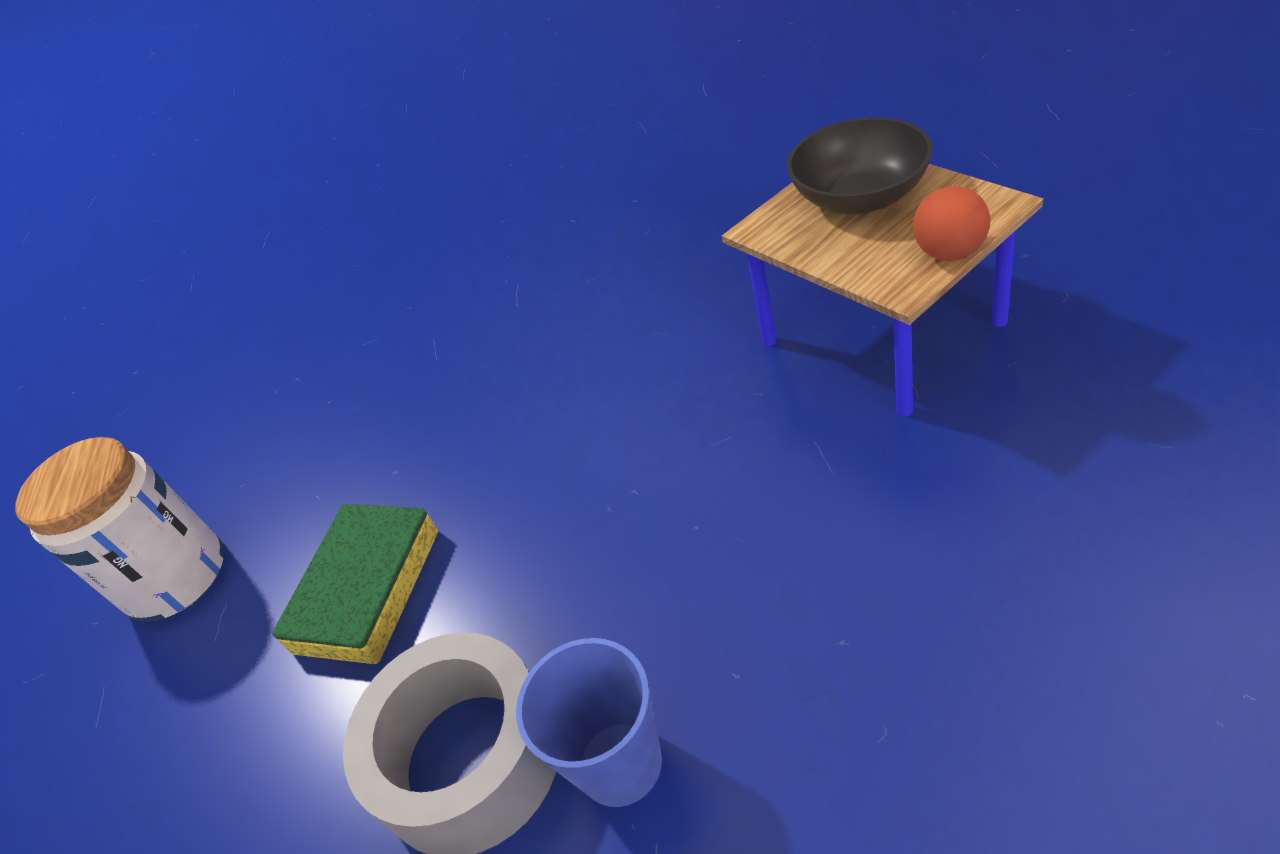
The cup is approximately 2.6 inches in width.
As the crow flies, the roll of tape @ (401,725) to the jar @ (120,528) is 9.4 inches.
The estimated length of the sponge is 4.4 inches.
